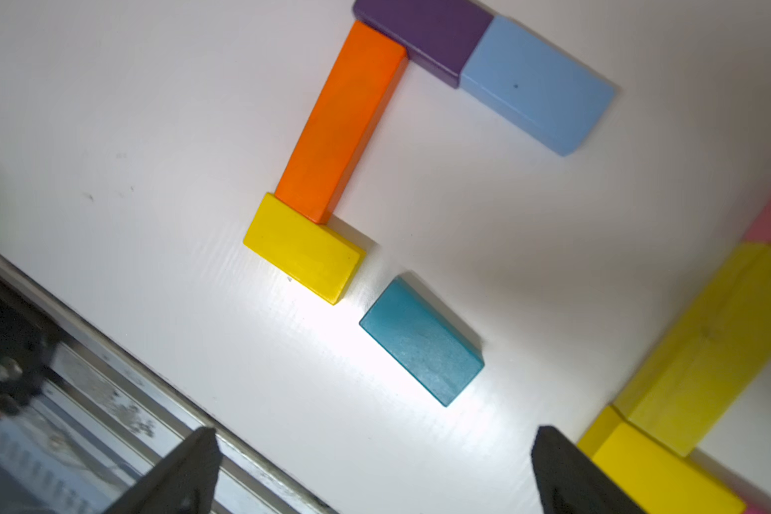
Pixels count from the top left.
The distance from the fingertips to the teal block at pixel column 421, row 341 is 0.079 m.
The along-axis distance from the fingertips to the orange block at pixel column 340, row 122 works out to 0.116 m.
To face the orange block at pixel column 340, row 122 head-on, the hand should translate 0.015 m to the left and 0.072 m up.
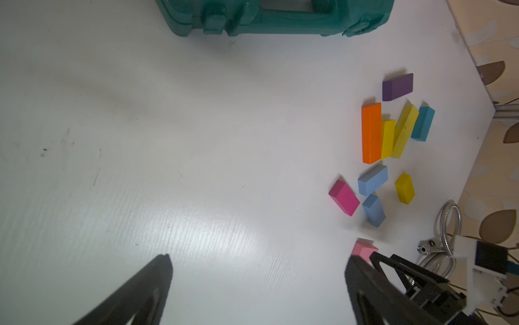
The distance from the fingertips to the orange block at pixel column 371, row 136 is 0.277 m.
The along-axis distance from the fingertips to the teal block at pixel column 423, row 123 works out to 0.282 m.
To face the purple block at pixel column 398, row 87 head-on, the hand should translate 0.226 m to the right and 0.057 m up.
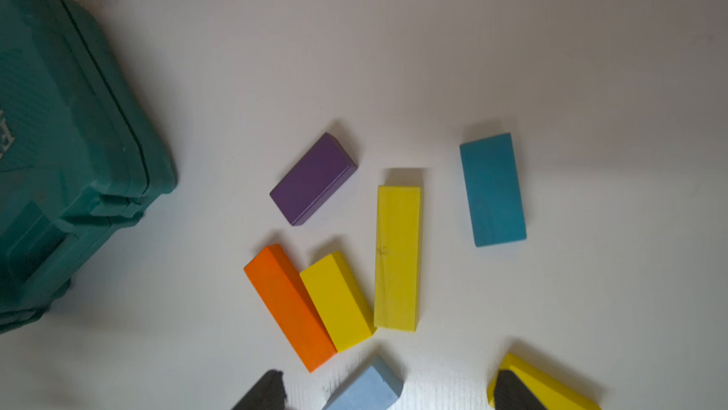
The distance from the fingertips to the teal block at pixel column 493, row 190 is 0.125 m.
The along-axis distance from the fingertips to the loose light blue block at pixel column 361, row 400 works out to 0.067 m.
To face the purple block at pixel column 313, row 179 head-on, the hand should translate 0.051 m to the left and 0.030 m up.
